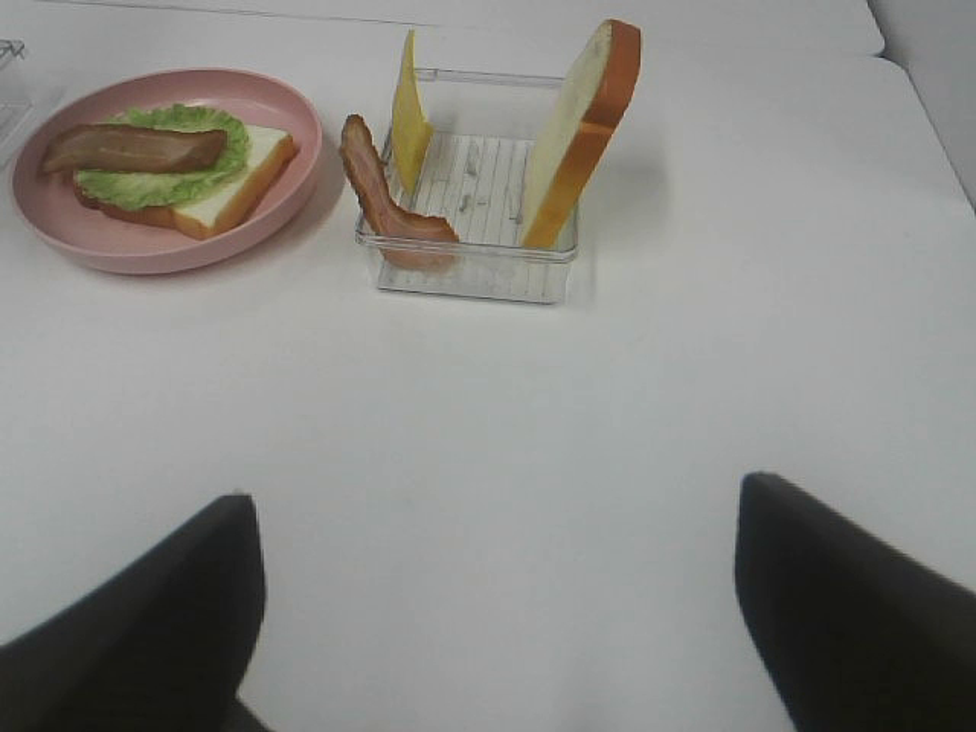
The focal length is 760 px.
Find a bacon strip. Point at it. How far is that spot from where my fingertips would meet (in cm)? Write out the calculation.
Where the fingertips would meet: pixel (490, 536), depth ≈ 12.0 cm
Bacon strip: pixel (124, 148), depth ≈ 51.9 cm
Ahead = object depth - fingertip depth = 51.9 - 12.0 = 39.9 cm
Right of the fingertips ≈ -24.6 cm
Down from the fingertips ≈ -15.9 cm
Straight-line distance = √(ahead² + right² + down²) = √(39.9² + (-24.6)² + (-15.9)²) = 49.5 cm
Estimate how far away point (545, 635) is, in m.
0.34
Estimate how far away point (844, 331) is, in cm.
45.6
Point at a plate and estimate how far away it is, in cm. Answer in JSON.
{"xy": [99, 243], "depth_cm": 49.1}
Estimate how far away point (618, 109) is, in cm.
41.4
